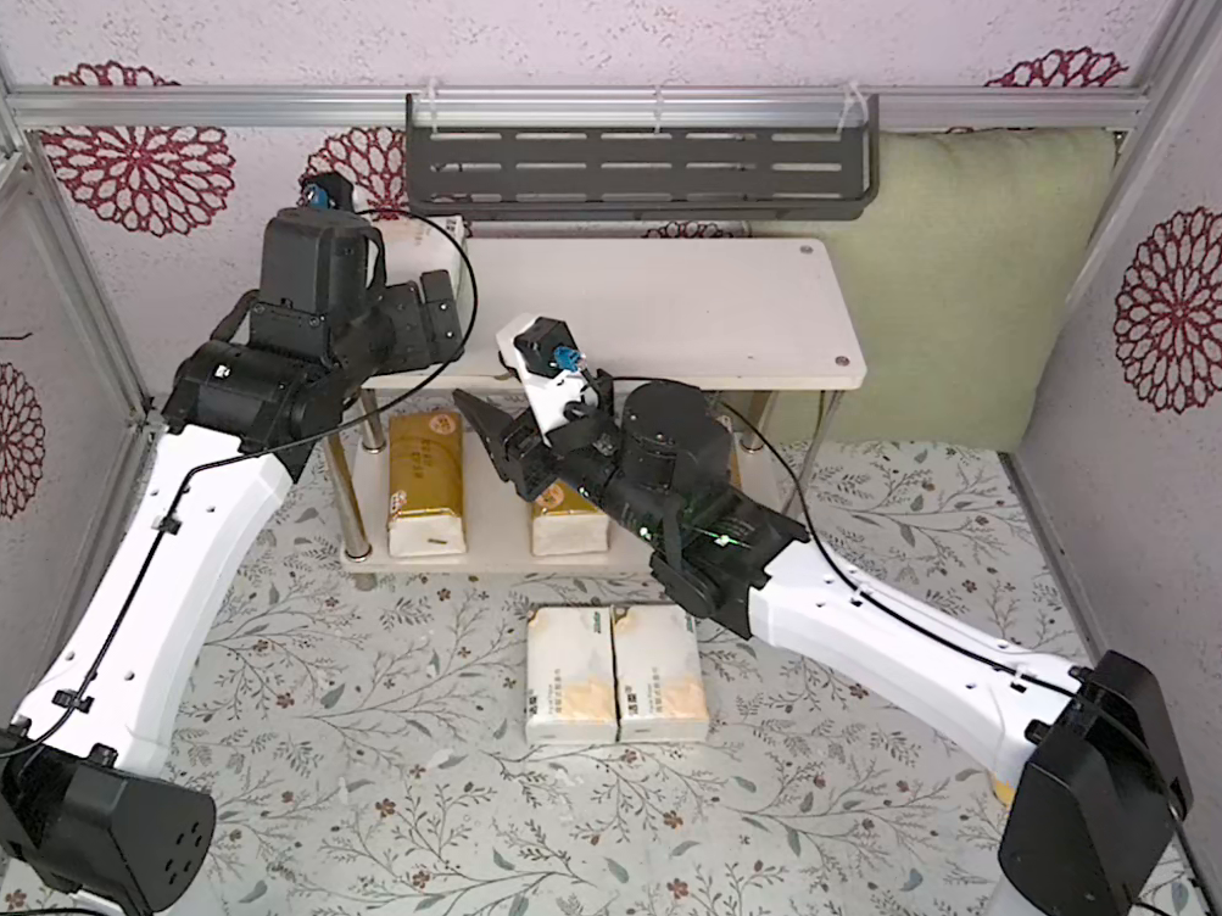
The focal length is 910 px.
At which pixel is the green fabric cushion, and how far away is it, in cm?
(949, 286), 100.1 cm
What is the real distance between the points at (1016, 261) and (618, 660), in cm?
61.6
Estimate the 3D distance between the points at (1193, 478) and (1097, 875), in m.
0.635
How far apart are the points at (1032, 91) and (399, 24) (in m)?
0.679
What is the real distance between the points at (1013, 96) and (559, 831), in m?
0.903
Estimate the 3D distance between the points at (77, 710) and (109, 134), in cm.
77.3
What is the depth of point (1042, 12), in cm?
91.4
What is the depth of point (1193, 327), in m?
0.927
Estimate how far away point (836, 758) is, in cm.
91.8
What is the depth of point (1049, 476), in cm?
118.0
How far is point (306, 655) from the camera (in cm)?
99.6
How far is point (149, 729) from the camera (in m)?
0.452
